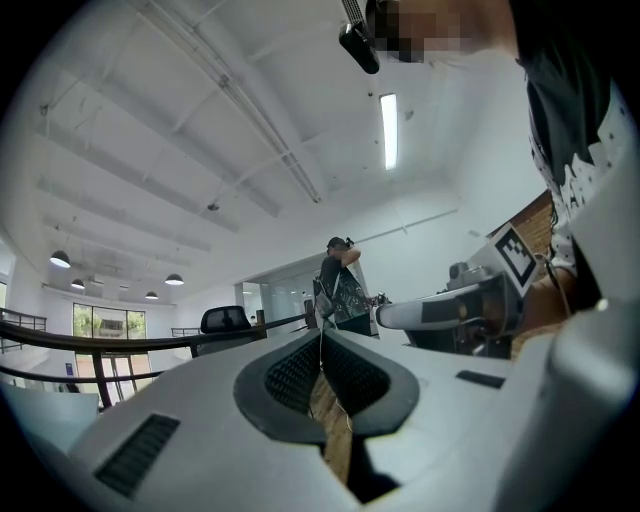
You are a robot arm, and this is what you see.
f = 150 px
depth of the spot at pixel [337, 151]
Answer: 236.3 centimetres
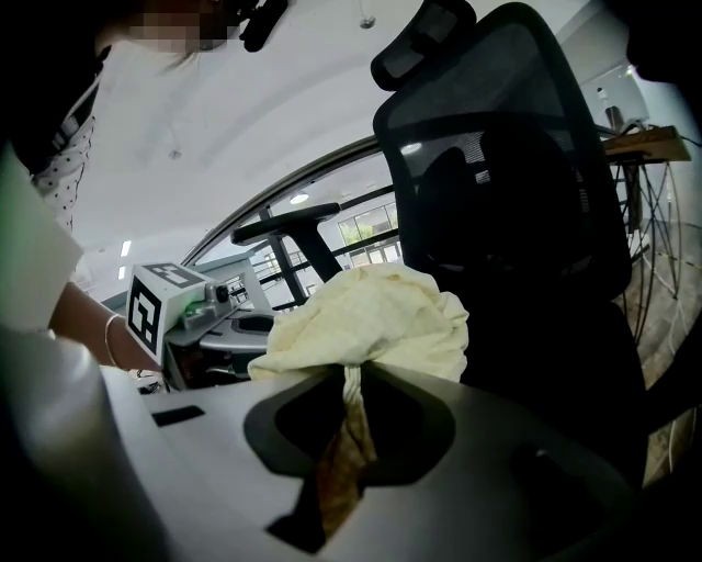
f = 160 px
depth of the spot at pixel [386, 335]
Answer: 10.1 centimetres
